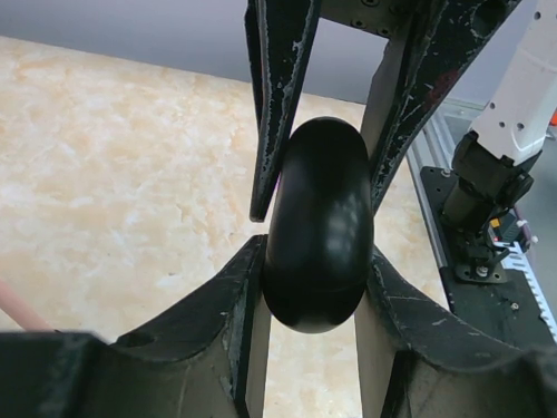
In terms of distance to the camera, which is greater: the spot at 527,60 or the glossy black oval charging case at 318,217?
spot at 527,60
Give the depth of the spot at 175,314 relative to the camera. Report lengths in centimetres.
8.9
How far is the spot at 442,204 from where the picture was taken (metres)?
0.629
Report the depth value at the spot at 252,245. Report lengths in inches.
5.2
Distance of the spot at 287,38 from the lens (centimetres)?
12.1
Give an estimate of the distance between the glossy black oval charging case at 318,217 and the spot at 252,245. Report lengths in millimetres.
31
